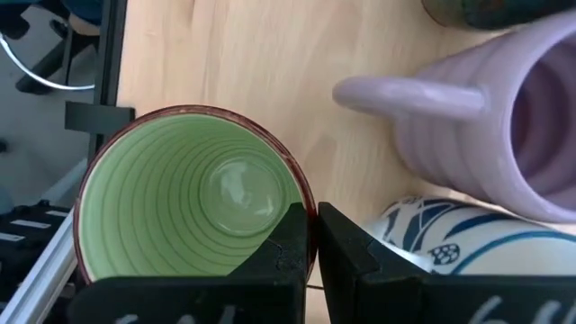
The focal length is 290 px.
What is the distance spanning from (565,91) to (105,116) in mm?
311

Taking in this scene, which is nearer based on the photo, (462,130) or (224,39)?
(462,130)

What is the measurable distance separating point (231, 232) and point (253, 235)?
11mm

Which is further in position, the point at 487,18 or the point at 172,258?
the point at 487,18

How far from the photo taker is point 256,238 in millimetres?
150

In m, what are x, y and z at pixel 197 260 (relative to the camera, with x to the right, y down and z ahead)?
(-0.040, 0.044, 0.133)

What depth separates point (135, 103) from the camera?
25.1 centimetres

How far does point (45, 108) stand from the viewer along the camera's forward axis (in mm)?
1022

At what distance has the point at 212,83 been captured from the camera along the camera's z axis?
208 millimetres

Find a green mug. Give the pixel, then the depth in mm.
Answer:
[194,194], 145 mm

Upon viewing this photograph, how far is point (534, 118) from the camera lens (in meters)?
0.167

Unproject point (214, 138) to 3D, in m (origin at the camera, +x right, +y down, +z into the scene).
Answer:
(-0.031, -0.012, 0.129)

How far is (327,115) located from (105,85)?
0.631ft

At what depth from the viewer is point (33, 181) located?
1.053 meters

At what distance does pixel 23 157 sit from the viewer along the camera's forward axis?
104.3cm

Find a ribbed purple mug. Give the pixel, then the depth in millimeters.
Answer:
[504,117], 104 millimeters

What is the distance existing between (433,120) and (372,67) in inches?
3.14

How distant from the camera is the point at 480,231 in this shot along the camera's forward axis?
122mm

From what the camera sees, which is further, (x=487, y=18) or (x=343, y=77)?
(x=343, y=77)
